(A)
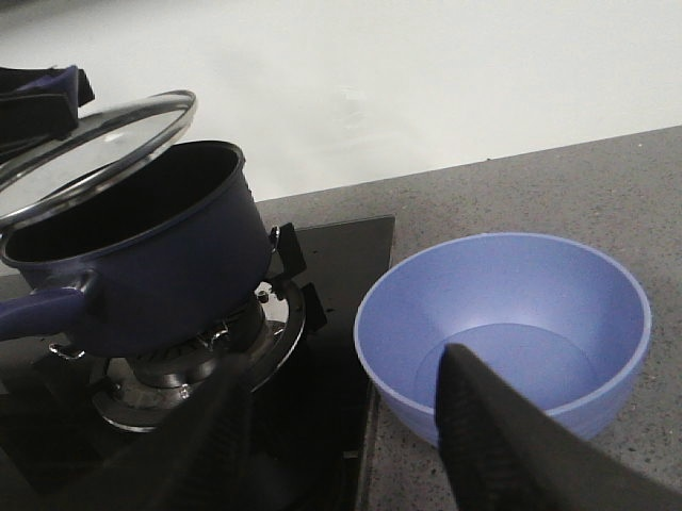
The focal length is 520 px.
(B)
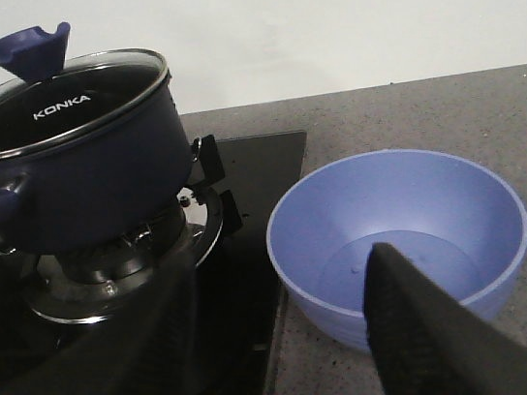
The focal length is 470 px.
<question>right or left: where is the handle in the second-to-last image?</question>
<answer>Left.</answer>
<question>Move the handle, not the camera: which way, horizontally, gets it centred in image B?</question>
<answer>Right.</answer>
